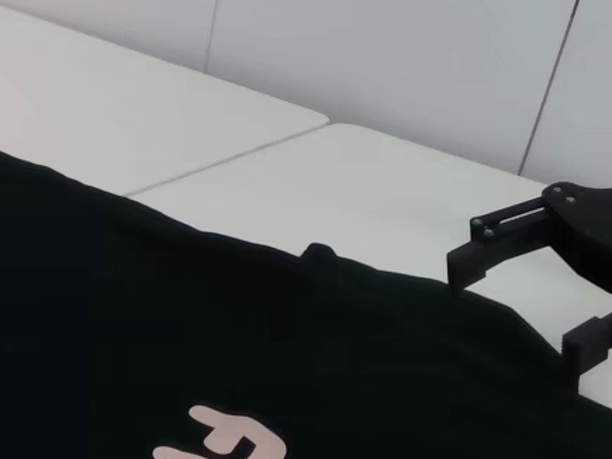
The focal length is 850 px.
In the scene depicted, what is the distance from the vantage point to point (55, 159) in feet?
1.971

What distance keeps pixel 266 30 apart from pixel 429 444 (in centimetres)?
60.0

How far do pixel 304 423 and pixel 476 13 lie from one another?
0.543 metres

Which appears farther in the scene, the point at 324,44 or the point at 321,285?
the point at 324,44

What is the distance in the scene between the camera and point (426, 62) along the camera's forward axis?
32.53 inches

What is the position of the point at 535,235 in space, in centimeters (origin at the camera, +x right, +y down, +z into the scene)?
(10.9, 0.3, 41.7)

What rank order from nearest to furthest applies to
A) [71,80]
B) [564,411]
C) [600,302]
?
[564,411] → [600,302] → [71,80]

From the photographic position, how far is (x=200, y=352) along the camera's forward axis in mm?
391

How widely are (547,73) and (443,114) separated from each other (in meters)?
0.100

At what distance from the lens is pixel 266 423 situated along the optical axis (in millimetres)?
354

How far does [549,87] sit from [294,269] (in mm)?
420

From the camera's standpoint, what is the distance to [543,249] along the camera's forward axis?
0.635 meters

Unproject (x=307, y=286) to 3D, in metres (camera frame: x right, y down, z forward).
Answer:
(0.001, 0.031, 0.460)

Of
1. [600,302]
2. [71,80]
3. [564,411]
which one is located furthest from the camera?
[71,80]

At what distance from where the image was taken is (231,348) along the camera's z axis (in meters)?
0.397

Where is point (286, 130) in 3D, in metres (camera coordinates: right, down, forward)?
(-0.018, -0.091, 0.781)

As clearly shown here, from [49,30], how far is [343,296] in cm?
61.9

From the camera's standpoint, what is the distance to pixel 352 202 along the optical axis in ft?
2.124

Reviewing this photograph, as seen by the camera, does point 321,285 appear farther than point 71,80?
No

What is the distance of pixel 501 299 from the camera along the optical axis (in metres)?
0.540

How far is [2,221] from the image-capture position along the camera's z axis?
0.472m

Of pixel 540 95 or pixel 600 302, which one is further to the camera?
pixel 540 95

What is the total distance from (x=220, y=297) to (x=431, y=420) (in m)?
0.124
